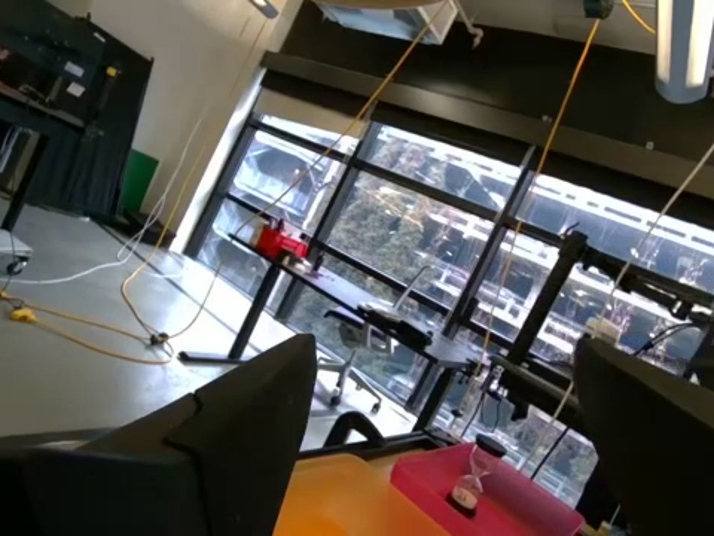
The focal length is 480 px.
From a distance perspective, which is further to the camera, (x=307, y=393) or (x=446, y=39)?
(x=446, y=39)

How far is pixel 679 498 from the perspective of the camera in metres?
0.07

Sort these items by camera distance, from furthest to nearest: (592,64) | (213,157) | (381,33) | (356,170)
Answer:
(213,157) > (356,170) > (381,33) > (592,64)

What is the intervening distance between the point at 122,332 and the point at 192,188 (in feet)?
8.33

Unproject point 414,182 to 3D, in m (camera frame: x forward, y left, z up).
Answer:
(3.967, -0.481, 0.707)

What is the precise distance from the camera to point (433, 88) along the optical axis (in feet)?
12.82

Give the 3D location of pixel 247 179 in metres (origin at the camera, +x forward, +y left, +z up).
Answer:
(4.934, 1.078, 0.885)

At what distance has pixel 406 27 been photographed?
359.7 centimetres

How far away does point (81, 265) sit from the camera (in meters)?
3.59

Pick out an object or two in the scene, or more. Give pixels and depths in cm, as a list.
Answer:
- small hourglass (473, 484): 62.6 cm

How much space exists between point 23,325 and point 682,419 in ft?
9.51

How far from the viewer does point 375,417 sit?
10.542 feet

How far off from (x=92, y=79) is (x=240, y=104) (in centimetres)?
228.1

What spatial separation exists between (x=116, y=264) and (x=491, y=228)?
2.94 m

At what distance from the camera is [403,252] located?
12.858 feet

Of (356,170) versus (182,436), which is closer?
(182,436)

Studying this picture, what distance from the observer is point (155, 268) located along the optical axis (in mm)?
4308

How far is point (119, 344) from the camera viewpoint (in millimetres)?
2675
